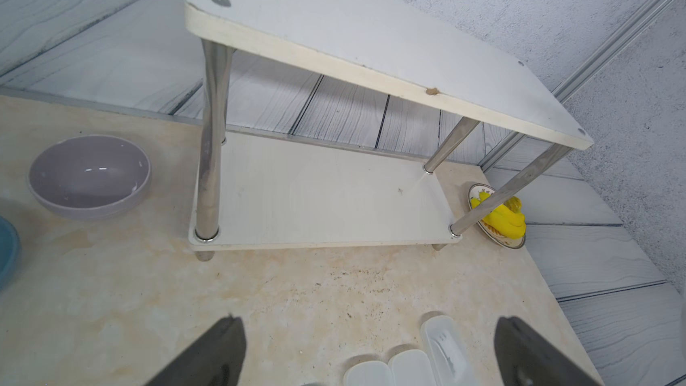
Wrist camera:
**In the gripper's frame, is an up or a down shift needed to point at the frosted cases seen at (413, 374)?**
down

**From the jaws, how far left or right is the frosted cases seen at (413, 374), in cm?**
8.1 cm right

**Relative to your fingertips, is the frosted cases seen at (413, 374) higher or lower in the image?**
lower

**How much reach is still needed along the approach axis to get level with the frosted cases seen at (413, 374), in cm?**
18.6 cm

